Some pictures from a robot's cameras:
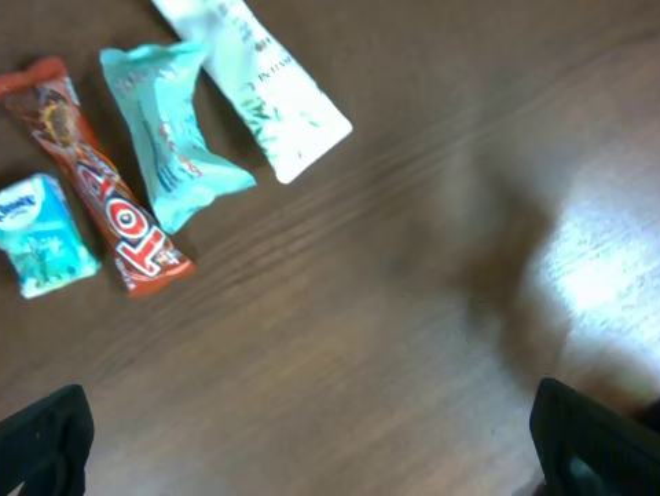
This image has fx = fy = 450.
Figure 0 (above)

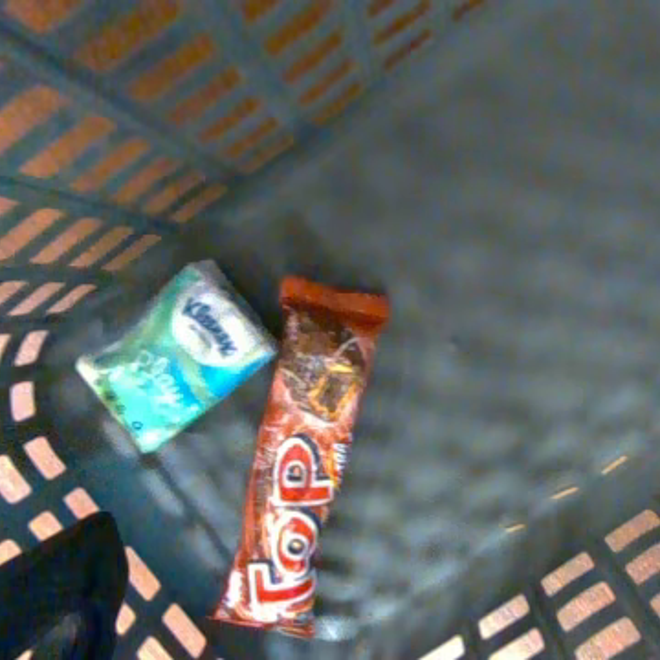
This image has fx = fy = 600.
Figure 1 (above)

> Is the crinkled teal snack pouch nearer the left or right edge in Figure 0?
Left
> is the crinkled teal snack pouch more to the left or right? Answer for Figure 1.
Left
